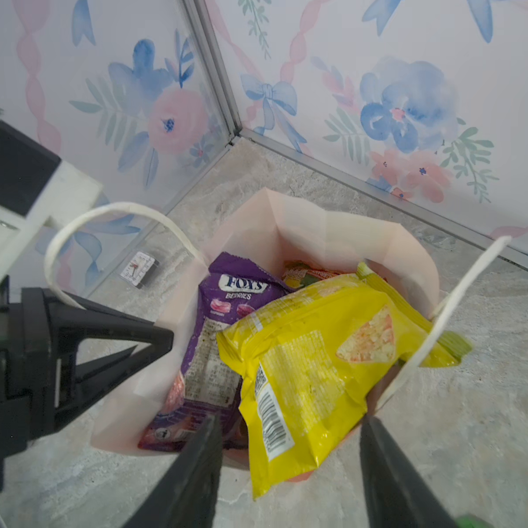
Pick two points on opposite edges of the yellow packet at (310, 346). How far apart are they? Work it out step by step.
True size ≈ 9.4 cm
Opposite edges: (285, 296), (352, 429)
Apparent size = √((352 − 285)² + (429 − 296)²) = 149 px
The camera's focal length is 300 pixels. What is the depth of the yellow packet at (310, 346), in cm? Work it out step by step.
Depth = focal length × true size ÷ apparent size = 300 × 9.4 ÷ 149 = 18.9 cm
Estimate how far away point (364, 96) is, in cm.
46.8
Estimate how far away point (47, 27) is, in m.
0.398
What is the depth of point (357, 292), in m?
0.199
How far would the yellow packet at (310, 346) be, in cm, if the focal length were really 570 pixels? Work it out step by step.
Depth = focal length × true size ÷ apparent size = 570 × 9.4 ÷ 149 = 36.0 cm
